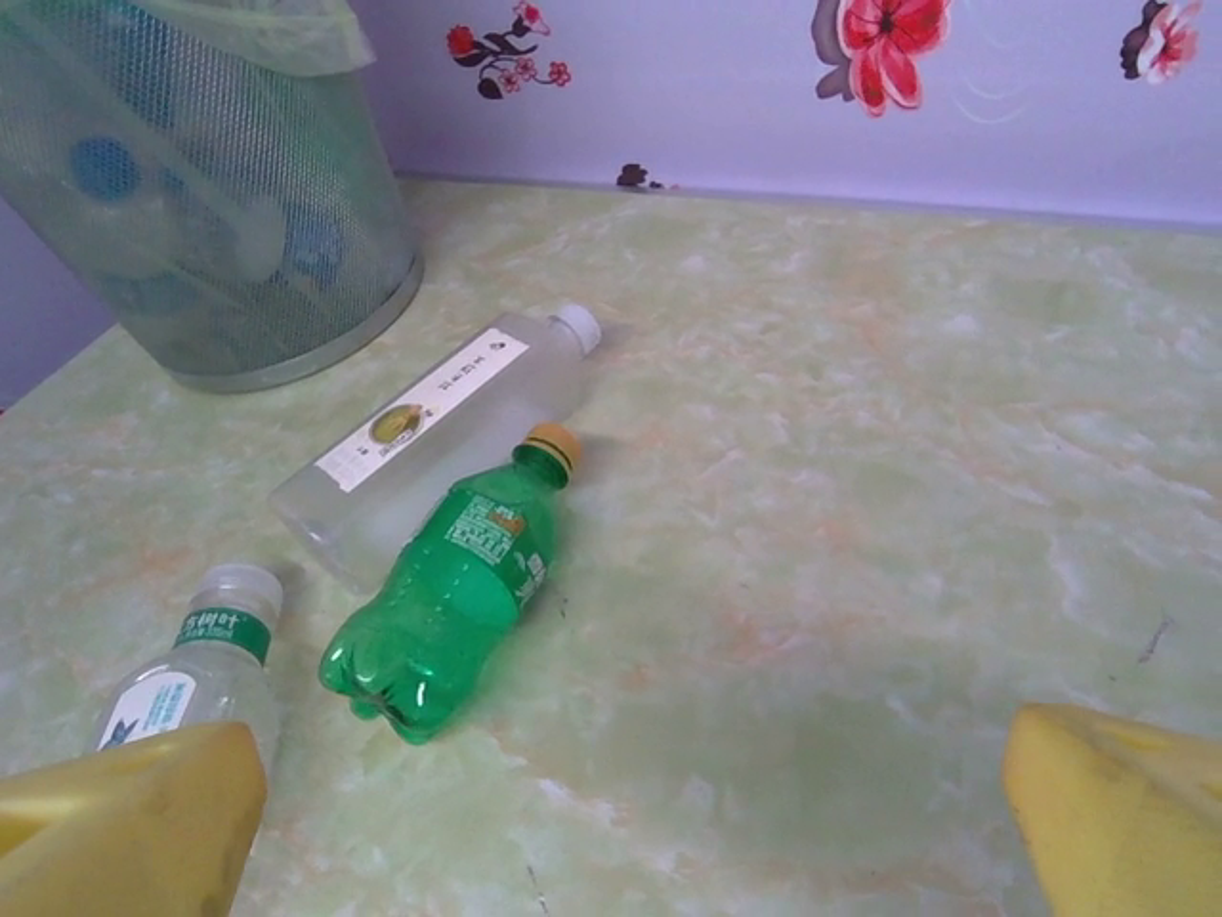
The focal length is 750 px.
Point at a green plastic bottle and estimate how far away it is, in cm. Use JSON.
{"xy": [409, 654], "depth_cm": 29.2}
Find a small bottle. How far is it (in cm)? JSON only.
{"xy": [363, 497], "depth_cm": 35.4}
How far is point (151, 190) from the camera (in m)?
0.410
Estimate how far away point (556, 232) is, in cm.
59.2
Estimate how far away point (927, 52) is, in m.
0.486
